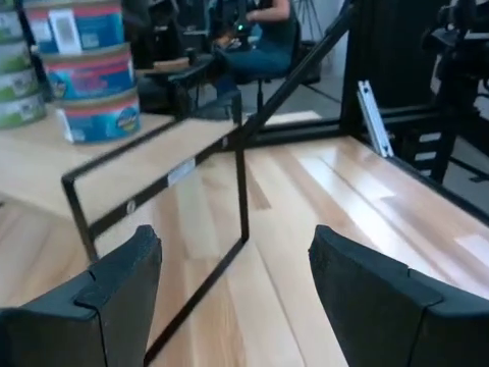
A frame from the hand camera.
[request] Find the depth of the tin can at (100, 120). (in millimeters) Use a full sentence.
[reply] The z-distance from the camera to the tin can at (100, 120) is 315 millimetres.
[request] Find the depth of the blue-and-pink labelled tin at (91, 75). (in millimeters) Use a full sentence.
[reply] The z-distance from the camera to the blue-and-pink labelled tin at (91, 75) is 295 millimetres.
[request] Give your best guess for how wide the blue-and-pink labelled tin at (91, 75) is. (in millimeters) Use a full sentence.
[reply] Measured across, the blue-and-pink labelled tin at (91, 75) comes to 38 millimetres.
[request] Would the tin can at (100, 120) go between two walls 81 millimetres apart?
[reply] yes
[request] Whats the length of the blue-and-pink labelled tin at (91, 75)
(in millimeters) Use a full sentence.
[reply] The actual length of the blue-and-pink labelled tin at (91, 75) is close to 75 millimetres.
